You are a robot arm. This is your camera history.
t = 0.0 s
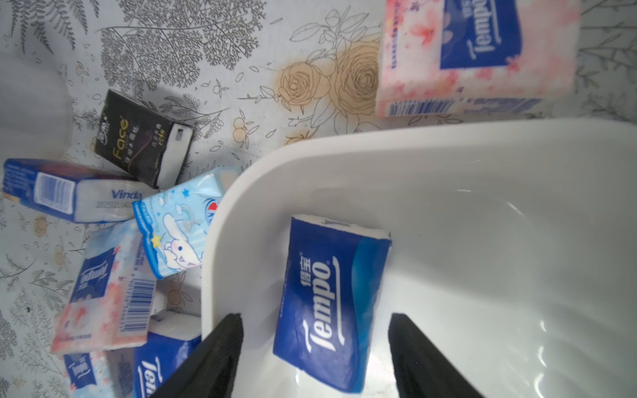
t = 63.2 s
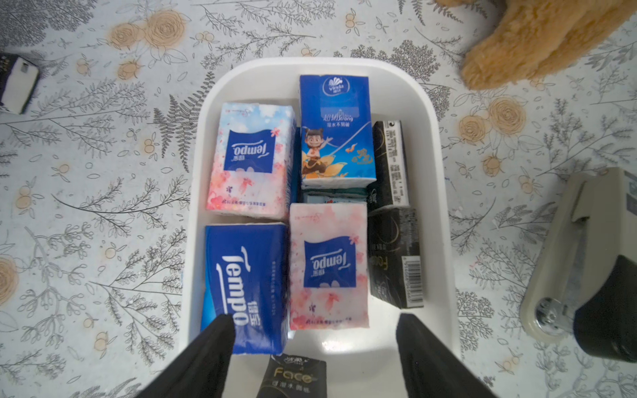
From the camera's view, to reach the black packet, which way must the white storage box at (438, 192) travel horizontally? left
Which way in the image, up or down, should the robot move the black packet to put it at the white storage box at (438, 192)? up
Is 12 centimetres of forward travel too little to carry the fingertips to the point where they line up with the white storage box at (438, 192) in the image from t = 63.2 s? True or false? False
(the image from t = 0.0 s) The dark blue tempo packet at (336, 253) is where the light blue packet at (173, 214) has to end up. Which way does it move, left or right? right
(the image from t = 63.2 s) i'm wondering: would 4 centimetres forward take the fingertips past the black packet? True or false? True
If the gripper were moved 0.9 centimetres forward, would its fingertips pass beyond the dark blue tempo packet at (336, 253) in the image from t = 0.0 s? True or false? False
